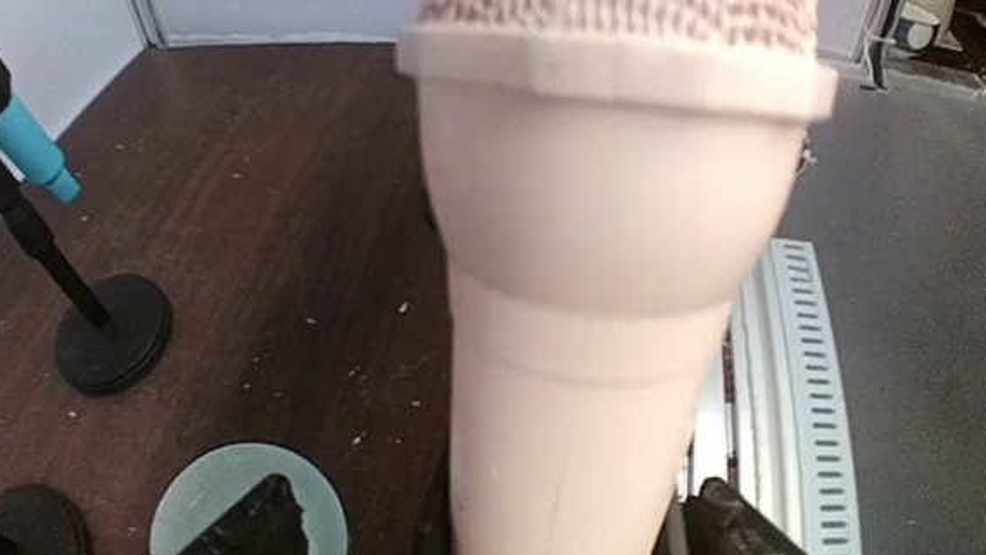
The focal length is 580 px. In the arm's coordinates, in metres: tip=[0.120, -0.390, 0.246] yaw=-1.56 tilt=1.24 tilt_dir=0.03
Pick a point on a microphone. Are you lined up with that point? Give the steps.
Microphone: at (33, 146)
Going straight down, the gripper lands at: (494, 512)
Gap right in the image ≈ -0.312 m
Gap up in the image ≈ 0.216 m
Image right, in the arm's axes = (cos(yaw), sin(yaw)) = (cos(-1.56), sin(-1.56)) = (0.011, -1.000)
Image up, in the arm's axes = (-sin(yaw), cos(yaw)) = (1.000, 0.011)
Move = gap right * image right + gap up * image up = -0.312 * (0.011, -1.000) + 0.216 * (1.000, 0.011) = (0.213, 0.314) m
New position = tip + move = (0.120, -0.390) + (0.213, 0.314) = (0.333, -0.076) m
Distance to move = sqrt(0.213^2 + 0.314^2) = 0.379 m
Lined up (within 0.02 m)? 0.379 >= 0.02, so no
